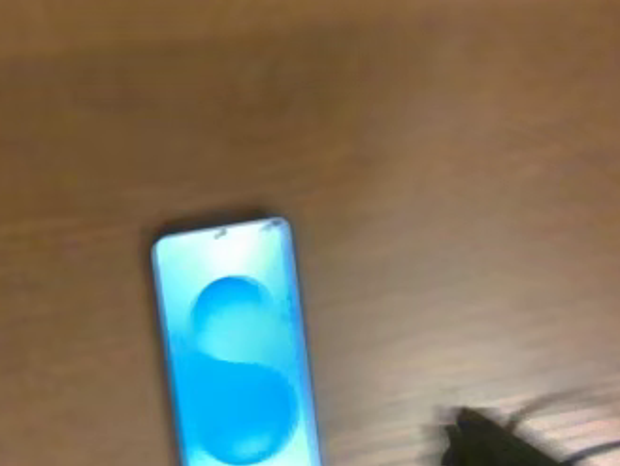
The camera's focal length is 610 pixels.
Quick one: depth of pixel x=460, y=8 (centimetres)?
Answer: Approx. 37 cm
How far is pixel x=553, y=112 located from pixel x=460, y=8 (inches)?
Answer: Approx. 3 in
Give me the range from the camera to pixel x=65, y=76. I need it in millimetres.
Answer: Approx. 290 mm
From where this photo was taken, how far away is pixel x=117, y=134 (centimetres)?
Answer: Approx. 30 cm
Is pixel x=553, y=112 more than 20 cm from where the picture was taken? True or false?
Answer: True
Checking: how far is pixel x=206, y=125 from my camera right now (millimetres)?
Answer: Approx. 320 mm
